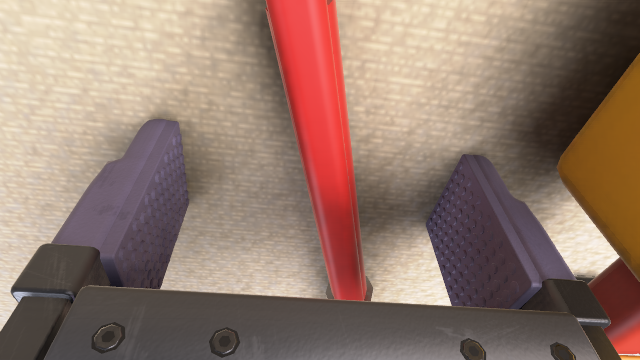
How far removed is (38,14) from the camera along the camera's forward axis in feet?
0.300

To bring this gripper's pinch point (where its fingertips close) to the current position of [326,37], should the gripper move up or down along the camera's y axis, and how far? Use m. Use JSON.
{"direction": "up", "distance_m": 0.029}

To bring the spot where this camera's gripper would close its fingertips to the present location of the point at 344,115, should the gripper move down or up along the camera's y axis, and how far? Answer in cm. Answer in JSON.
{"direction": "up", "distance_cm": 1.7}

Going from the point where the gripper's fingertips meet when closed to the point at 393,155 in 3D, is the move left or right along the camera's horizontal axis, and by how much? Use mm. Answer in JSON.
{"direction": "right", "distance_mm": 26}

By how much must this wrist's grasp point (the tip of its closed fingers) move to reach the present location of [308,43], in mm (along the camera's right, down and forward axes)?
(-2, -28, -58)

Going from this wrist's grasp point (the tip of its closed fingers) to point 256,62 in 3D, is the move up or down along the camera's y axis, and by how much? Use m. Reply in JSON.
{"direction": "up", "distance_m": 0.033}

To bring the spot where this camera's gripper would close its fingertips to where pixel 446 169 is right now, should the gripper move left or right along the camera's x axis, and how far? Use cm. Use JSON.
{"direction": "right", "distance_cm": 4.6}

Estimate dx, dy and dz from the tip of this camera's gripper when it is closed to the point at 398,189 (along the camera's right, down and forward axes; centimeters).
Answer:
(3.0, 0.4, 0.5)

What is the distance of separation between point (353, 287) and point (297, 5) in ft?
0.335

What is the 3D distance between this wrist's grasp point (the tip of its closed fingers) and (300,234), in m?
0.033

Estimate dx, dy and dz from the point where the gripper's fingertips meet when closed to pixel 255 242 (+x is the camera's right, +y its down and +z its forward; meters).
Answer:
(-0.028, 0.027, 0.024)

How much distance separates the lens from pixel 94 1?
0.090m

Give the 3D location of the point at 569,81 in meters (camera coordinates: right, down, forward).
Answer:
(0.075, -0.030, 0.108)

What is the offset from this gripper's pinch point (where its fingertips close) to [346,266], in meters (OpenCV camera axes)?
(0.010, 0.031, -0.004)

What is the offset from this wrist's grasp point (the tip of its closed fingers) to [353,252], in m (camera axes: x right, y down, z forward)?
(0.012, 0.025, -0.008)

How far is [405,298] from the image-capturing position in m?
0.190

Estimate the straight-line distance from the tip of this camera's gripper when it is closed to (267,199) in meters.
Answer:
0.022

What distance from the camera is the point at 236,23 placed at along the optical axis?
0.309 feet

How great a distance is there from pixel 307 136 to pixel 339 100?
1.3 cm
